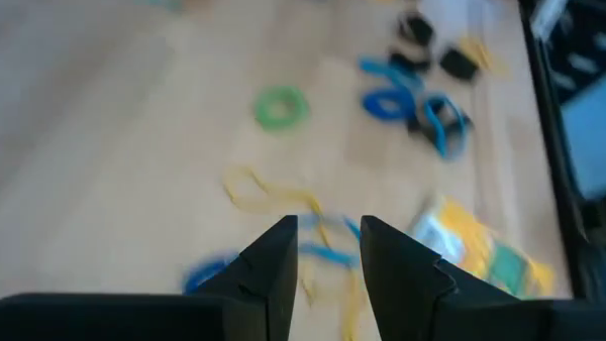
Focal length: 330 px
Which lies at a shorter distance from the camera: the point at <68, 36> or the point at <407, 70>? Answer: The closer one is the point at <68, 36>.
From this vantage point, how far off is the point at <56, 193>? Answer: Looks like 9.5 inches.
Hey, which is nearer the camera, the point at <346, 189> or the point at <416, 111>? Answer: It's the point at <346, 189>.
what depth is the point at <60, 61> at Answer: Roughly 11.8 inches from the viewpoint.
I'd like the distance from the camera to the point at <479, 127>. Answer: Depth: 14.7 inches.
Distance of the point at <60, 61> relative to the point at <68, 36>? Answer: Straight line: 1.3 inches.
